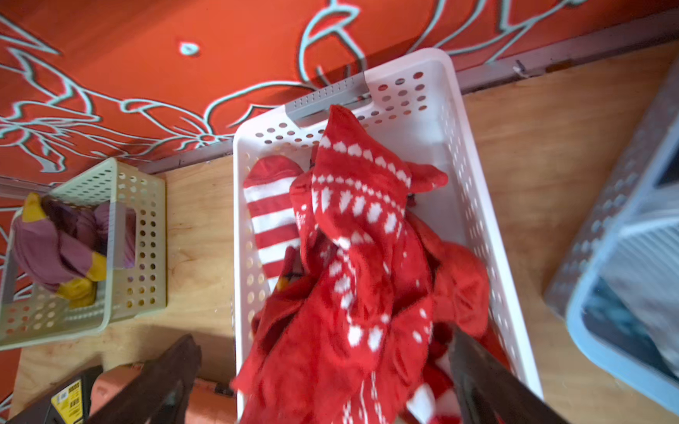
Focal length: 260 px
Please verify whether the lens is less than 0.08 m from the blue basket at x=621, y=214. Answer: No.
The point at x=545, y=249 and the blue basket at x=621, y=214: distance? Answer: 0.084 m.
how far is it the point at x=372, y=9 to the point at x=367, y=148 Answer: 0.119 m.
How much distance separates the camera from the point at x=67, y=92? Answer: 0.283 m.
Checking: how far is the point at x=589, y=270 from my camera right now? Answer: 0.152 m.
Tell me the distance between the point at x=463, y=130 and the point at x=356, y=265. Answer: 0.115 m.
